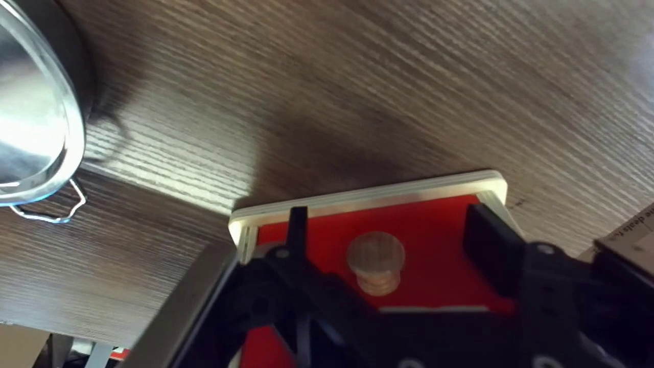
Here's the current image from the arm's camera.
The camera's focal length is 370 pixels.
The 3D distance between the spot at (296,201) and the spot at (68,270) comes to seventeen centimetres.
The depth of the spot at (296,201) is twenty-one centimetres.
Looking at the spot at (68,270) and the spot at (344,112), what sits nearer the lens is the spot at (344,112).
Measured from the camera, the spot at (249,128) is nineteen centimetres away.
